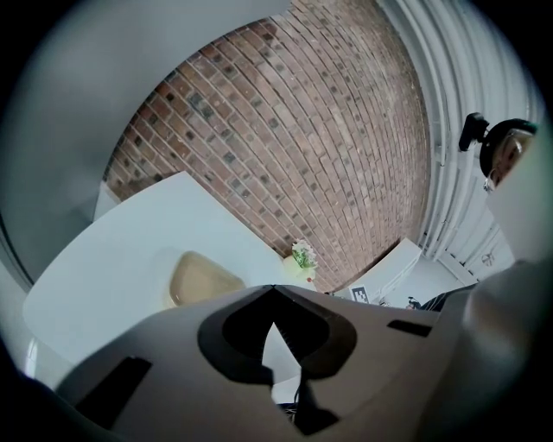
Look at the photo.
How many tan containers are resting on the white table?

One

Can you see whether the spot at x=162, y=294 or the container near x=201, y=277 is farther from the camera?

container near x=201, y=277

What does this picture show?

It shows a wide-angle view over a gripper of a white table holding a tan container, with a brick wall behind it and part of a person at the right.

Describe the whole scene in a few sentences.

A fisheye view looks past a dark gripper toward a white table with a tan container on it and a small bunch of flowers nearby. Behind the table is a red-brown brick wall, with a plain grey surface to the left. On the right are white ridged panels and part of a person wearing something dark on their head.

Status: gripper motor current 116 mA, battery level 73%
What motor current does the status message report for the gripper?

116 mA

